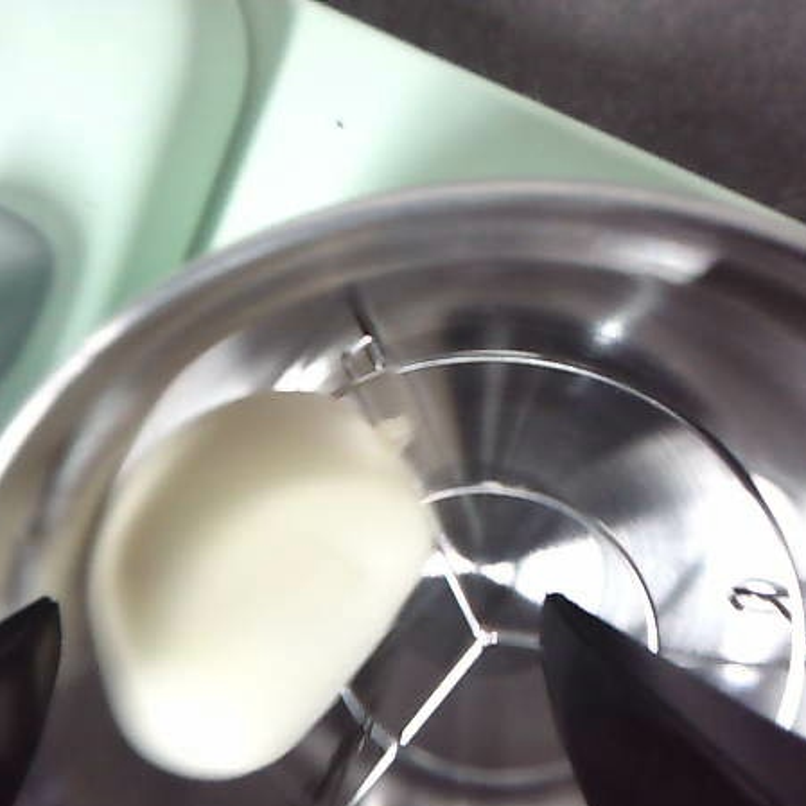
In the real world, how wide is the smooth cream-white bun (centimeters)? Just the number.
6.7
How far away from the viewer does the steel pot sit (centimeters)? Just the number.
11.8
